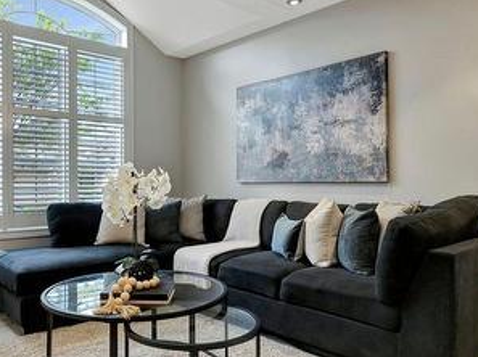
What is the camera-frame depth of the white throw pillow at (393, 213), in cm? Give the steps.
Edge pixels: (379, 239), (419, 204)
True size parallel to the image plane ≈ 36.3 cm
Size in pixels = √((419 − 379)² + (239 − 204)²) = 53 px
Focal length ≈ 430 px
Depth = focal length × true size / size in pixels = 430 × 36.3 / 53 = 294.5 cm
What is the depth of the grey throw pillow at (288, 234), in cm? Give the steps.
Edge pixels: (286, 214), (286, 258)
True size parallel to the image plane ≈ 33.7 cm
Size in pixels = 258 − 214 = 44 px
Depth = focal length × true size / size in pixels = 430 × 33.7 / 44 = 329.3 cm
